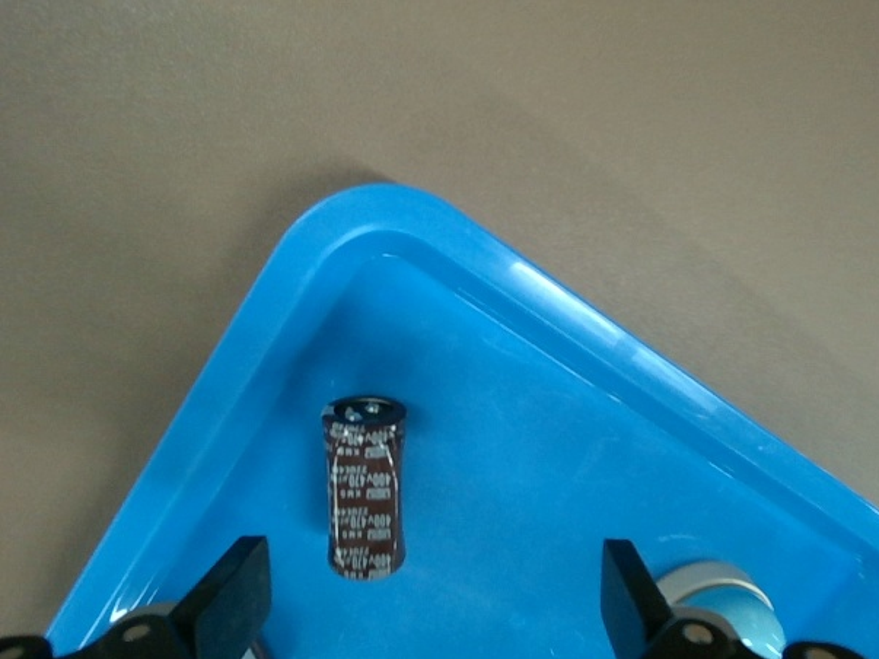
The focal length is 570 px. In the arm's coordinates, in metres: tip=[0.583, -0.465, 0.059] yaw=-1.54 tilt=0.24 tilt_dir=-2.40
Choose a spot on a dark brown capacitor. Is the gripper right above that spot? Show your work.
Dark brown capacitor: pixel (363, 489)
Where the gripper would land: (419, 470)
Offset right in the picture ≈ -0.021 m
Offset up in the picture ≈ 0.009 m, ignoring height (the point only appears below the landing spot because of the viewpoint)
Picture right, in the arm's axes = (cos(yaw), sin(yaw)) = (cos(-1.54), sin(-1.54)) = (0.031, -1.000)
Picture up, in the arm's axes = (-sin(yaw), cos(yaw)) = (1.000, 0.031)
Move = offset right * picture right + offset up * picture up = -0.021 * (0.031, -1.000) + 0.009 * (1.000, 0.031) = (0.008, 0.021) m
Target = tip + move = (0.583, -0.465) + (0.008, 0.021) = (0.591, -0.444) m
Length of the move = sqrt(0.008^2 + 0.021^2) = 0.022 m
Lined up (within 0.02 m)? 0.022 >= 0.02, so no
